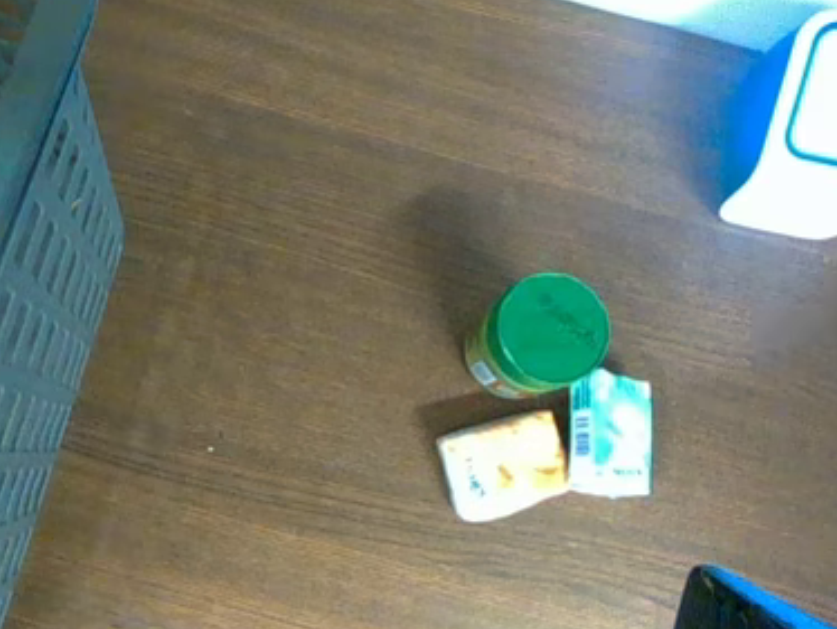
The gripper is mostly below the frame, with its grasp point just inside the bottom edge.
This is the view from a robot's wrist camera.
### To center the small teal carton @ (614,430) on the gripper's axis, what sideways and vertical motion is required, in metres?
0.182 m right, 0.171 m down

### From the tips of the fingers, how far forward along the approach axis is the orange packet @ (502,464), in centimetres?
~31.6 cm

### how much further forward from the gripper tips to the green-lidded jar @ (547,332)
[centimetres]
~31.4 cm

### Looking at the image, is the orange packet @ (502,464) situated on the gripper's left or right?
Right

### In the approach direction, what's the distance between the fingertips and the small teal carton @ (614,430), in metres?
~0.319 m

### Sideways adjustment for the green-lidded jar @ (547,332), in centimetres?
12.8 cm right

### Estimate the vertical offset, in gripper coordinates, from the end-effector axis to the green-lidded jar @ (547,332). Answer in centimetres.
10.1 cm down

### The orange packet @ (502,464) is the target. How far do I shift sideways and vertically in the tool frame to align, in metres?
0.113 m right, 0.194 m down

